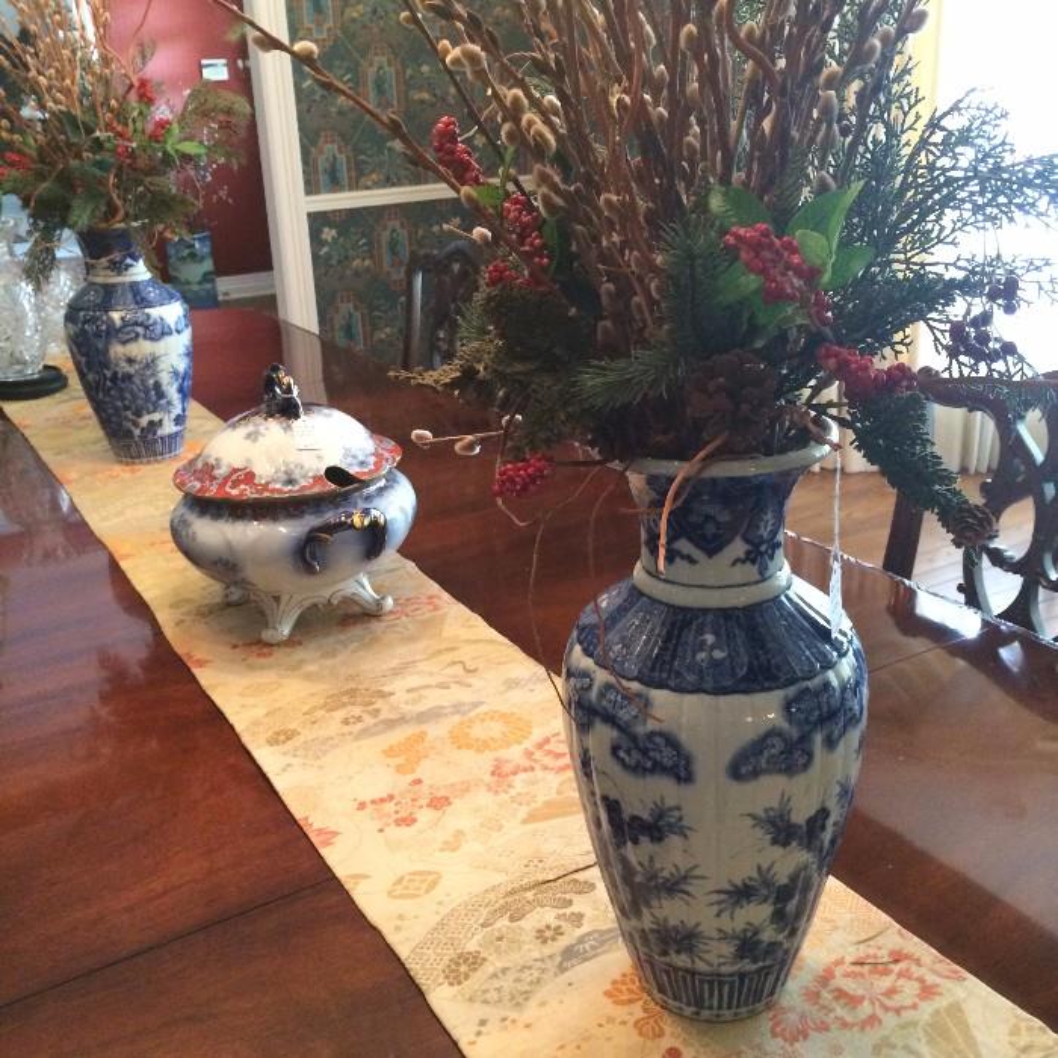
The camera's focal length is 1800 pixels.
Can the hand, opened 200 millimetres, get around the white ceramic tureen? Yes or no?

no

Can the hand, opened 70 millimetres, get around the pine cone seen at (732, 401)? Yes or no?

yes

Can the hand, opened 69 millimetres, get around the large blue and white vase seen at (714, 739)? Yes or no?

no

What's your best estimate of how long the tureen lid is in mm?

Somewhere around 202 millimetres.

